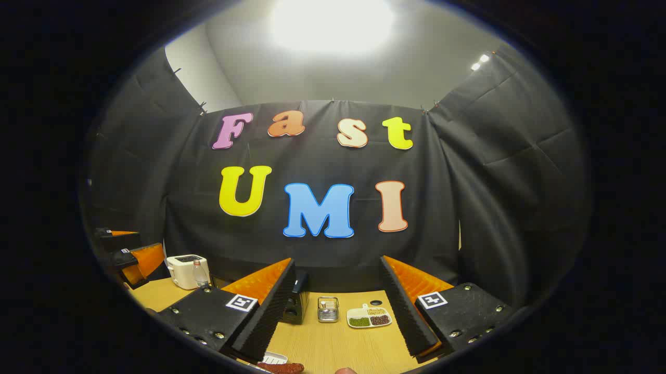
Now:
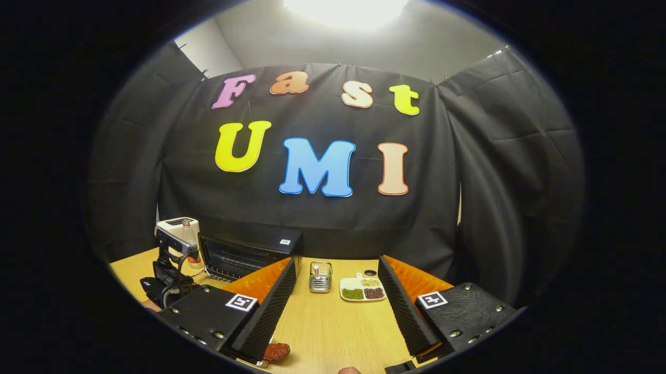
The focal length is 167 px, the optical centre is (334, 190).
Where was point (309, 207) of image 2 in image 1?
[313, 248]
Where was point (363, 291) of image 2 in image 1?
[369, 319]
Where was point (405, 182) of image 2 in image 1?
[404, 217]
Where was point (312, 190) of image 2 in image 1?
[315, 233]
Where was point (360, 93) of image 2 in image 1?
[355, 132]
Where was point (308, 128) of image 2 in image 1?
[307, 172]
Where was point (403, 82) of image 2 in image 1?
[395, 114]
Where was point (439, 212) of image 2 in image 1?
[439, 241]
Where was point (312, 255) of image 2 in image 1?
[319, 291]
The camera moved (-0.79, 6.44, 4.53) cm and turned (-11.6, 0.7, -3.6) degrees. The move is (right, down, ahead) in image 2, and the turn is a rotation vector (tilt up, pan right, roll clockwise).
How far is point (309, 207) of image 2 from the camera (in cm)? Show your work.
In image 1: (313, 248)
Lens distortion: too large to triangulate
Estimated depth ≈ 74.7 cm
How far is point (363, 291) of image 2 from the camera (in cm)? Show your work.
In image 1: (369, 319)
Lens distortion: too large to triangulate
Estimated depth ≈ 43.8 cm
